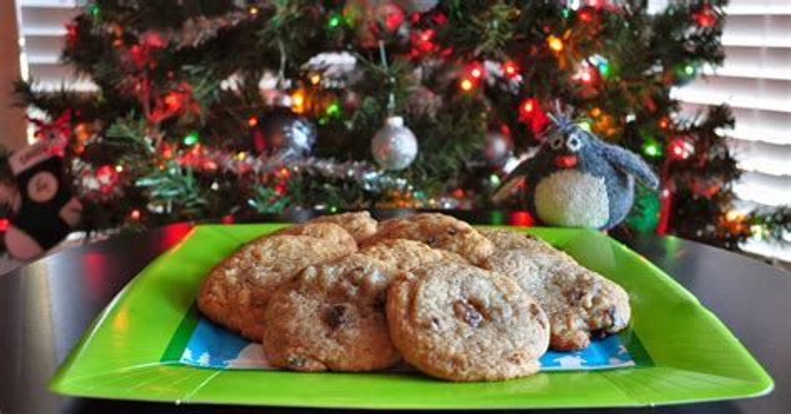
Based on the photo, the length of the cookie at (466, 323) is estimated at 7.3 cm.
The estimate for the length of the stack of cookie at (409, 296) is 19.6 cm.
Relative to the camera, the cookie at (466, 323) sits at a depth of 60.4 cm.
